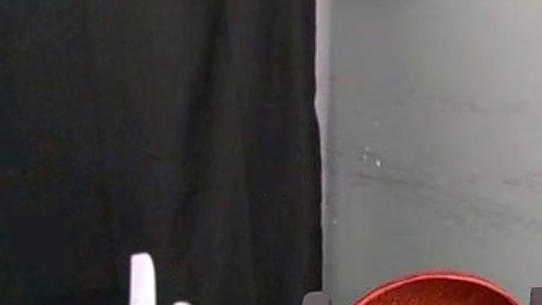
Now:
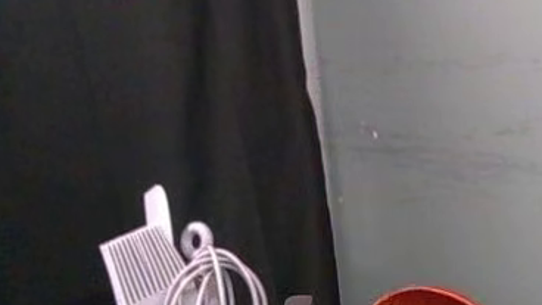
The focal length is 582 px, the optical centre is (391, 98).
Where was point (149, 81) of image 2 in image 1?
[155, 82]
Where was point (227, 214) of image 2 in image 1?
[218, 225]
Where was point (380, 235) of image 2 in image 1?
[370, 263]
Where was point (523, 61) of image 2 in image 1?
[540, 114]
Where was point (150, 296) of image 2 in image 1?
out of view
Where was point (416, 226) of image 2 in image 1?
[407, 261]
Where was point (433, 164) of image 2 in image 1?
[434, 202]
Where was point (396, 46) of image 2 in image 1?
[411, 77]
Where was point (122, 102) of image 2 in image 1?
[125, 100]
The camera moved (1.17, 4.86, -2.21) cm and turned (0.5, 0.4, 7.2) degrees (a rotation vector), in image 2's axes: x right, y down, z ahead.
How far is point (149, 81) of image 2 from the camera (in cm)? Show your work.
In image 1: (155, 82)
Lens distortion: small
Without the rotation = (155, 82) rotated by (-0.5, -0.4, -7.2) degrees = (150, 117)
Parallax in y = 117 − 81 = 36 px
Pixels from centre = 117 − 98 = 19 px
Depth = (focal length × move down − pixels from centre × move ahead) ÷ parallax = (582 × 4.86 − 19 × (-2.21)) ÷ 36 = (2828.52 − (-41.99)) ÷ 36 = 2870.51 ÷ 36 = 79.7 cm
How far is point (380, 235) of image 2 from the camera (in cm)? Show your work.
In image 1: (370, 263)
Lens distortion: small
Without the rotation = (370, 263) rotated by (-0.5, -0.4, -7.2) degrees = (387, 270)
Parallax in y = 270 − 235 = 35 px
Pixels from centre = 270 − 98 = 172 px
Depth = (focal length × move down − pixels from centre × move ahead) ÷ parallax = (582 × 4.86 − 172 × (-2.21)) ÷ 35 = (2828.52 − (-380.12)) ÷ 35 = 3208.64 ÷ 35 = 91.7 cm
